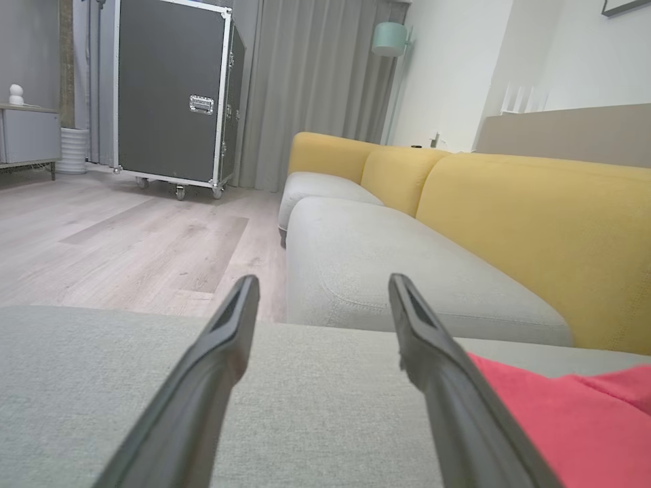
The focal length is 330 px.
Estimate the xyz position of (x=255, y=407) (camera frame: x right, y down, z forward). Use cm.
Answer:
(-5.5, 12.9, 25.3)

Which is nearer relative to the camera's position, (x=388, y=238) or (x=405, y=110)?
(x=388, y=238)

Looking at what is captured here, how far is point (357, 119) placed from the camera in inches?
138.74

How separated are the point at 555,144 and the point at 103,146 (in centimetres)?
361.7

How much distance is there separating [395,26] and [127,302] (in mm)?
2984

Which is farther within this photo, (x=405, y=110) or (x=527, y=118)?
(x=405, y=110)

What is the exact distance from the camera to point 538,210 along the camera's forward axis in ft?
2.930

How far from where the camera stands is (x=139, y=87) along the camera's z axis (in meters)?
2.199

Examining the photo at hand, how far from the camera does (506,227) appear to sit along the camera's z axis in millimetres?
998

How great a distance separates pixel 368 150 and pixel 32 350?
105.22 inches

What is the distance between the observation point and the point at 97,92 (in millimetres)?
3063

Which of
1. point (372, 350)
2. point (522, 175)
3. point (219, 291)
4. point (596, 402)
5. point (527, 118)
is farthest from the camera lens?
point (527, 118)

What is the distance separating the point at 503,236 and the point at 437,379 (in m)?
1.071

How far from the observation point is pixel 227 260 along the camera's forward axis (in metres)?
1.514

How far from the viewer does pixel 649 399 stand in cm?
24.2

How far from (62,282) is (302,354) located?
113.0cm

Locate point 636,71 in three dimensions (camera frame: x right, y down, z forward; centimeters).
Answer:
(119.8, -66.8, 125.2)

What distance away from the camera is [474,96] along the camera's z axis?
73.87 inches

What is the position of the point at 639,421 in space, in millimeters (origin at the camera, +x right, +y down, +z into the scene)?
(224, 127, 221)

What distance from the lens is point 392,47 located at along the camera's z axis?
9.450 ft

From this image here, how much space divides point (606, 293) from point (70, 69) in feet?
11.310

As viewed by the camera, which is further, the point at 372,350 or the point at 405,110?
the point at 405,110

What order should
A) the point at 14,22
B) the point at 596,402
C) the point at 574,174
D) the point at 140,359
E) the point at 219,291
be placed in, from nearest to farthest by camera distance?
the point at 596,402 < the point at 140,359 < the point at 574,174 < the point at 219,291 < the point at 14,22
